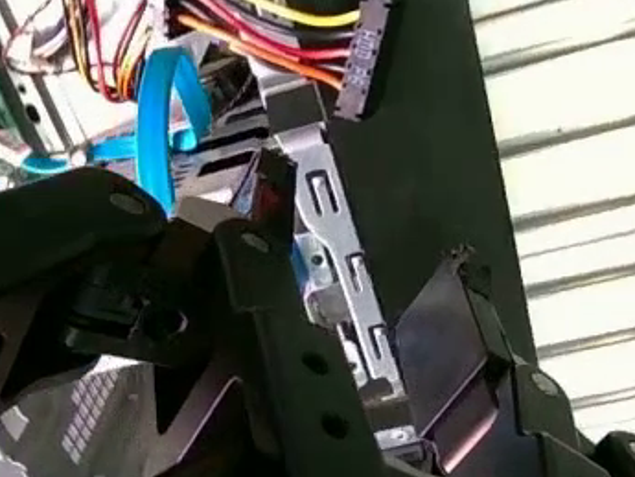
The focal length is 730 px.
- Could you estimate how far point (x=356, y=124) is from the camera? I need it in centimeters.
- 16.9 centimeters
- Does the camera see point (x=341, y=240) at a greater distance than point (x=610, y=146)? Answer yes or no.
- no
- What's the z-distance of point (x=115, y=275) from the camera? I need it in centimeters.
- 10.2 centimeters
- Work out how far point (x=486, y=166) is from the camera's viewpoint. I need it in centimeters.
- 17.3 centimeters
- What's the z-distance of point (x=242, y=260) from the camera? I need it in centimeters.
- 11.0 centimeters
